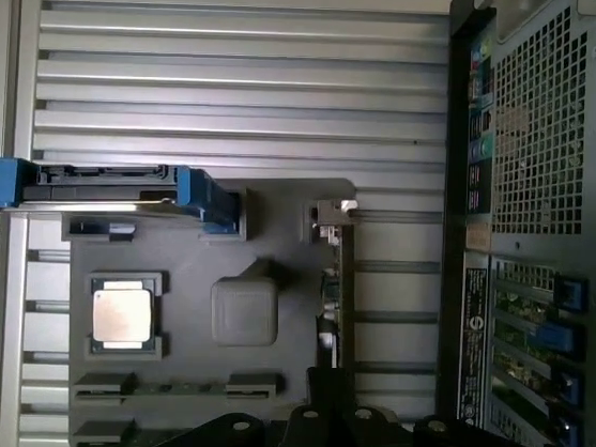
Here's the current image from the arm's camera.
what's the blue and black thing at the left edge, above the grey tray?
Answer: it looks like a drive caddy with a blue frame, standing in a slot on the tray.
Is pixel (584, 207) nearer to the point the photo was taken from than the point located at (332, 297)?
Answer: yes
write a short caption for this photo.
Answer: a robot's wrist view of computer parts sitting in a grey tray on a slatted metal surface, next to an open chassis.
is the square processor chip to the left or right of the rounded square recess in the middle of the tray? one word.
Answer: left
